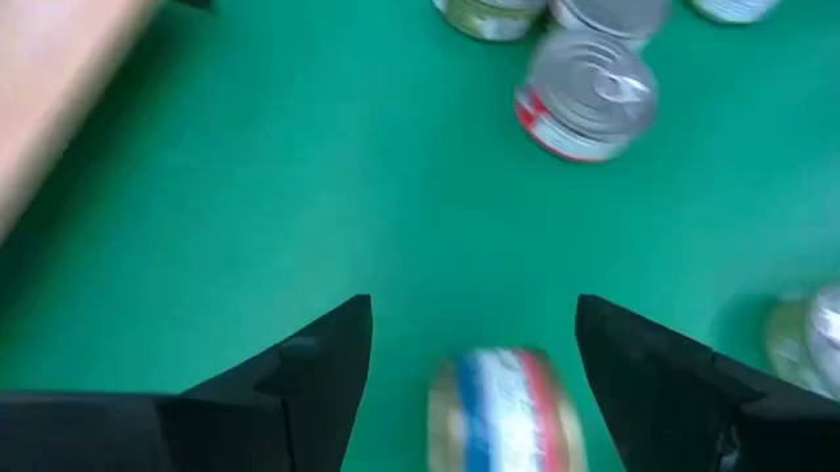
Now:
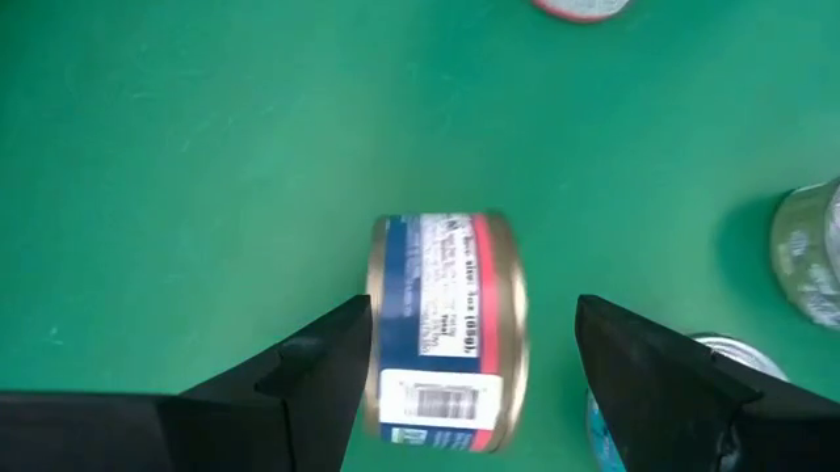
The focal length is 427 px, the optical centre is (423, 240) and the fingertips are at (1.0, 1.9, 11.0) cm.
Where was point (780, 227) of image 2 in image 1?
[771, 332]
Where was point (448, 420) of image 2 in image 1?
out of view
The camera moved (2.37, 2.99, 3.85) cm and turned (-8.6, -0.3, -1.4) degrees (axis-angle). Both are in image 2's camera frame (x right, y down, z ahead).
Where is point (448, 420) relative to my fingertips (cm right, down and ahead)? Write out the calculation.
In image 1: out of view, so can't triangulate
Depth ≈ 11.7 cm
Right of the camera = (x - centre x) * depth / focal length = (448 - 423) * 11.7 / 427 = 0.7 cm
Down from the camera = (y - centre y) * depth / focal length = (420 - 240) * 11.7 / 427 = 4.9 cm
From the fingertips = (right, down, depth) - fingertips = (0.7, 4.9, 11.7) - (1.0, 1.9, 11.0) = (-0.3, 3.0, 0.7) cm
Is that point where the fingertips would close? no
